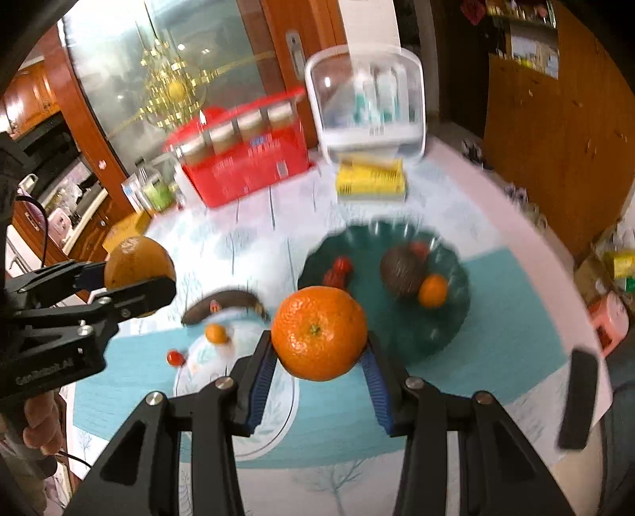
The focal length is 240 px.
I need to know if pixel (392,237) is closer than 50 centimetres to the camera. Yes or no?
yes
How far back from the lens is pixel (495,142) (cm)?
140.7 centimetres
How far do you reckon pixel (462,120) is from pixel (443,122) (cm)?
27.4 centimetres
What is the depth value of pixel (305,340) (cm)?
9.5 centimetres
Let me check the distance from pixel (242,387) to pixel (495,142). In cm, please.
231.3 centimetres
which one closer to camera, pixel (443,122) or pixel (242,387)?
pixel (242,387)
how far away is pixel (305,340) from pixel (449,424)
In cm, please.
6.4 centimetres
